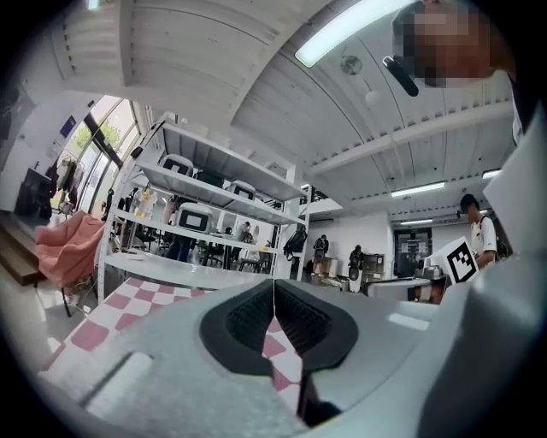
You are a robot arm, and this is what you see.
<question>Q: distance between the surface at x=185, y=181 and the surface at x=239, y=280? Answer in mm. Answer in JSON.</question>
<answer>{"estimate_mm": 1118}</answer>
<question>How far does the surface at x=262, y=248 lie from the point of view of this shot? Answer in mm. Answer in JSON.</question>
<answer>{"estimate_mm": 1318}</answer>
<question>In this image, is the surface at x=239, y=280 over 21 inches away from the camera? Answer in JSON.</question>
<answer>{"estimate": true}</answer>
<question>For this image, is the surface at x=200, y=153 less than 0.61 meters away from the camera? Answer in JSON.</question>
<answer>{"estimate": false}</answer>
